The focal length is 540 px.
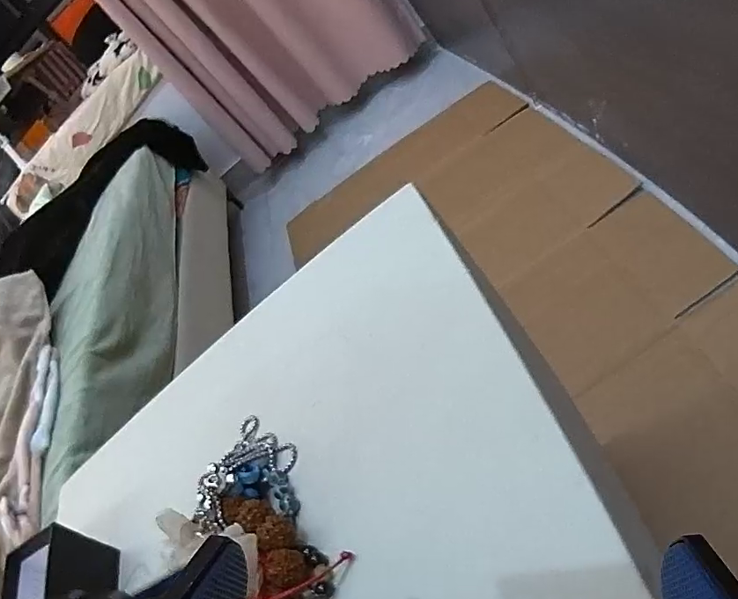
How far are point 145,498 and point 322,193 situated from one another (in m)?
1.24

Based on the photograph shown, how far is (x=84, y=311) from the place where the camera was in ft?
2.58

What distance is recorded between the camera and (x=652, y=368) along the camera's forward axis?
2.112 ft

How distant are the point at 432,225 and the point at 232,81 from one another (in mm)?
1433

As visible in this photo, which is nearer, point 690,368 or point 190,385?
point 190,385

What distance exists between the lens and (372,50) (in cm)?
161.2

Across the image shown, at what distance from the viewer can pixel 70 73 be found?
209.3 cm

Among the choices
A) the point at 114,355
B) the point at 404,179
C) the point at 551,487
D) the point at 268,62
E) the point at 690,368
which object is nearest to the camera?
the point at 551,487

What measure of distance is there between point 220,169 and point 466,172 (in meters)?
0.95

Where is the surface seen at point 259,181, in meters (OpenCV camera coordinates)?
(-0.388, -0.419, 1.858)

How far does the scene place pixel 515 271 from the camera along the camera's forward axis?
2.954ft

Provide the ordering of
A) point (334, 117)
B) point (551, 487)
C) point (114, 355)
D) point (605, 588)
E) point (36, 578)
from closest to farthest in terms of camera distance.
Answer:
point (605, 588) → point (551, 487) → point (36, 578) → point (114, 355) → point (334, 117)

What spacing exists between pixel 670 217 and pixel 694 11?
0.41m

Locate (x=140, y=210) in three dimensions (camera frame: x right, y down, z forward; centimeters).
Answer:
(-49.2, -20.4, 109.0)

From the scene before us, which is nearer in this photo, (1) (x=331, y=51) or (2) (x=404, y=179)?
(2) (x=404, y=179)

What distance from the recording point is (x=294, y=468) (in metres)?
0.28

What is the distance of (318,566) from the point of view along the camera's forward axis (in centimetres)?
22.8

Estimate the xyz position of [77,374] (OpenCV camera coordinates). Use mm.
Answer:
(-400, 84, 659)

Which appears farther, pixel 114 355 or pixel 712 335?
pixel 114 355

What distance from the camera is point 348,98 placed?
1.70 m

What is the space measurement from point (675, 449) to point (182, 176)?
1.36 meters

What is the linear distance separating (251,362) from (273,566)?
167mm

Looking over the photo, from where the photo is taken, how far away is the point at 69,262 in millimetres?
1063
